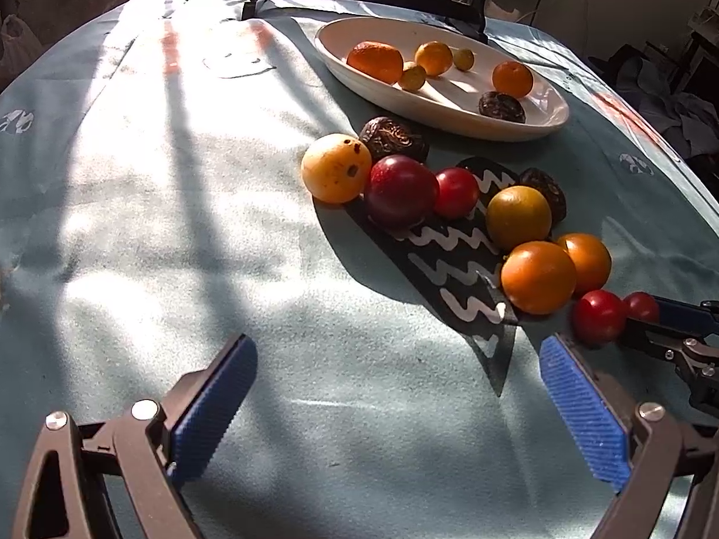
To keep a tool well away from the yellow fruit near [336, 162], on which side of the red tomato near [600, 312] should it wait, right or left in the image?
right
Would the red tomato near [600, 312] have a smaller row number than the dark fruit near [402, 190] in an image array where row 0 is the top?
no
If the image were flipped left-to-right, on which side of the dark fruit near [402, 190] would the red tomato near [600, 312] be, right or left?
left
